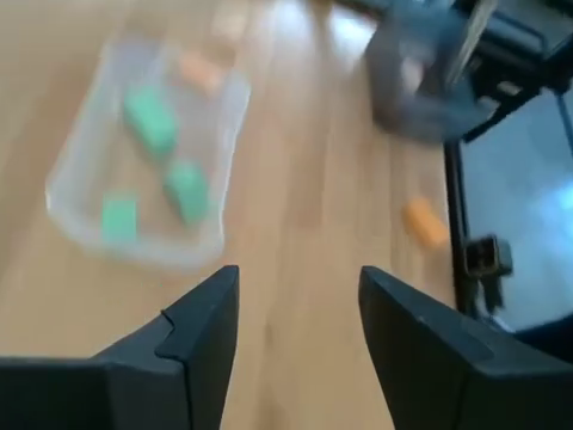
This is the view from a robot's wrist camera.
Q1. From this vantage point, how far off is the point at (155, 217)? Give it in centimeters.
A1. Seen from the camera, the point at (155, 217) lies at a depth of 38.3 centimeters.

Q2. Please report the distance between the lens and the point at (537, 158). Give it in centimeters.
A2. Seen from the camera, the point at (537, 158) lies at a depth of 229.6 centimeters.

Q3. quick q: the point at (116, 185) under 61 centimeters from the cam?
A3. yep

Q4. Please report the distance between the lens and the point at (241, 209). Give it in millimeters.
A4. Measured from the camera, the point at (241, 209) is 426 millimeters away.

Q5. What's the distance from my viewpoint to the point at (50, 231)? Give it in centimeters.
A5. From the viewpoint of this photo, the point at (50, 231) is 33.7 centimeters away.

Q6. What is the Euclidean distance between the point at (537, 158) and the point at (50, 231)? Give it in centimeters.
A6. Measured in 3D, the distance from the point at (537, 158) to the point at (50, 231) is 258.3 centimeters.

